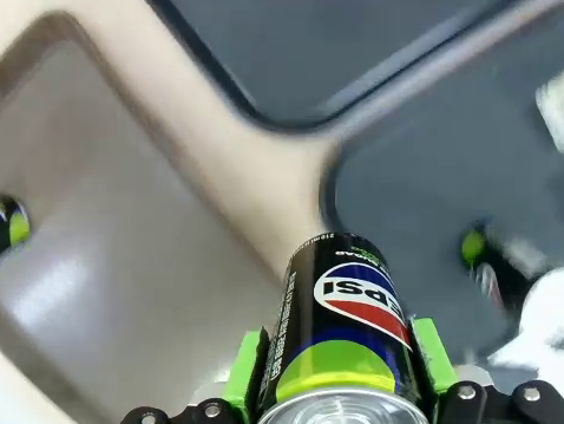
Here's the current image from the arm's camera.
How far is the spot at (x=447, y=52) from me, looking through this camera, in cm?
29.3 centimetres.

How distant is the spot at (x=7, y=90) from the spot at (x=387, y=89), in cm?
30.5 centimetres.

What is the Euclidean distance between the spot at (x=447, y=52) and the spot at (x=64, y=419), in cm?
53.6 centimetres.

quick q: the spot at (x=230, y=90) under 20 centimetres from the cam?
No.

How far does the camera sit from the spot at (x=64, y=419), in cm?
40.9 centimetres.

